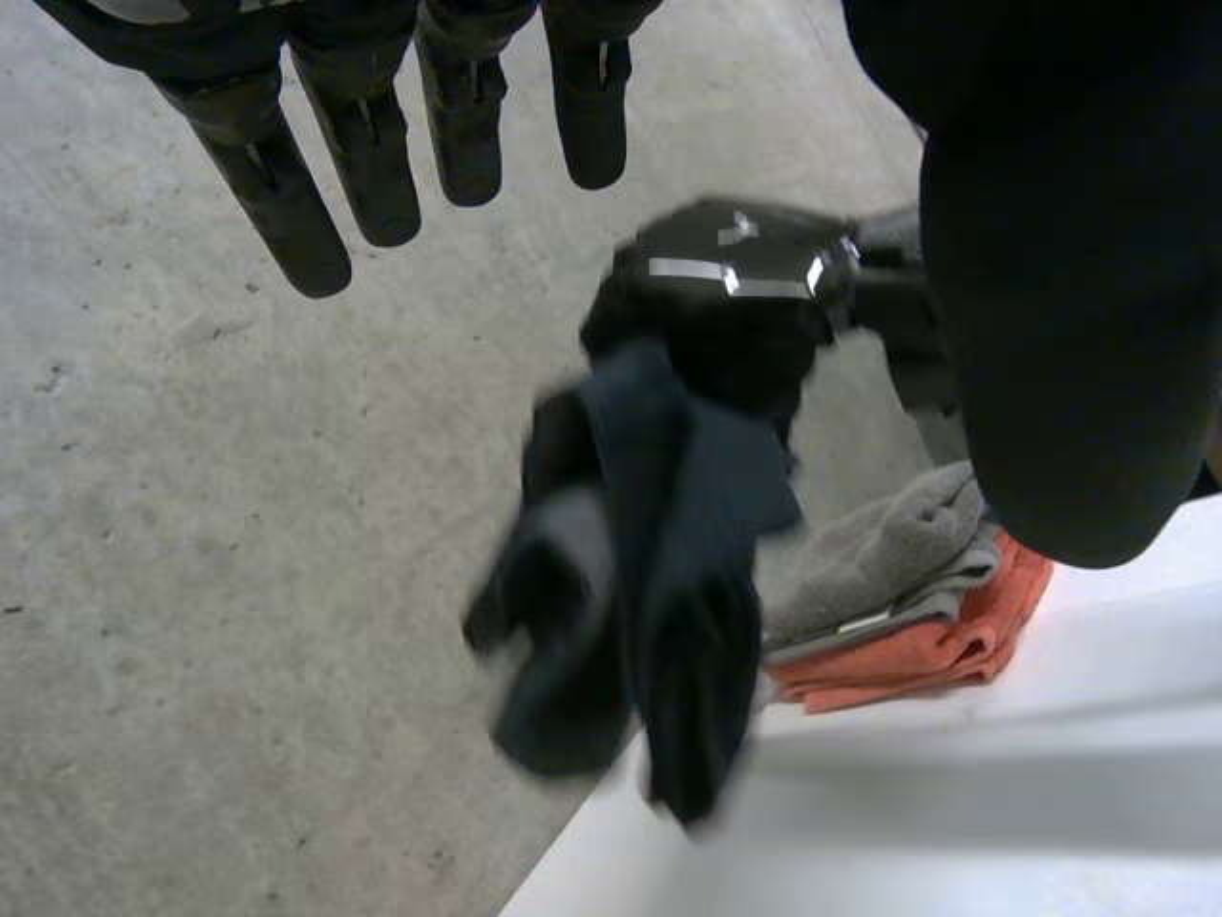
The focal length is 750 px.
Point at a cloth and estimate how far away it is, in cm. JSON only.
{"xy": [936, 654], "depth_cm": 53.8}
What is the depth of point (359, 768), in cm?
61.8
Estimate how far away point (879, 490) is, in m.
1.406
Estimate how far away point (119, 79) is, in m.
0.685
